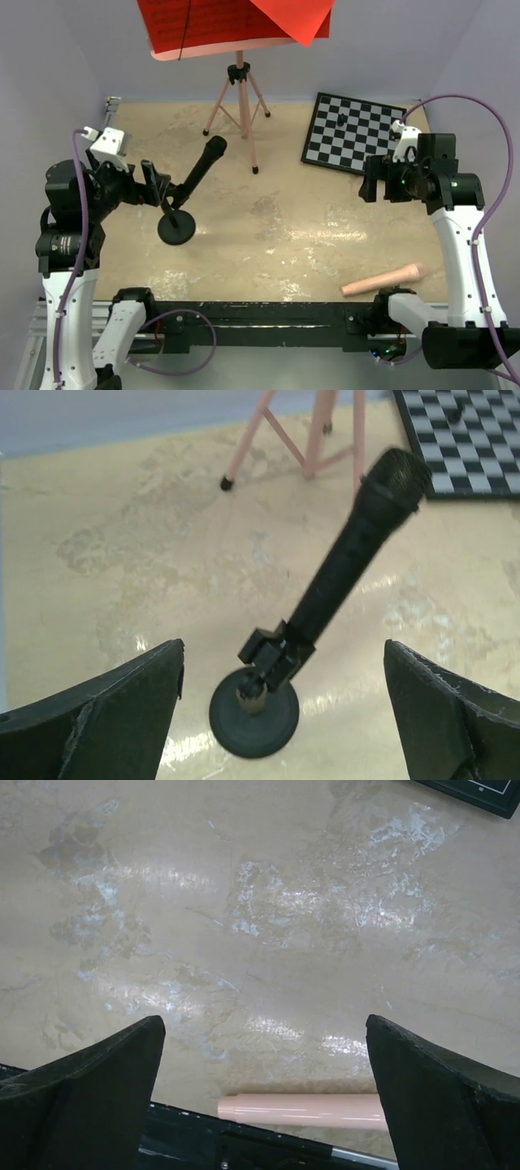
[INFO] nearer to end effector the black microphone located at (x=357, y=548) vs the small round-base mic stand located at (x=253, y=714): black microphone
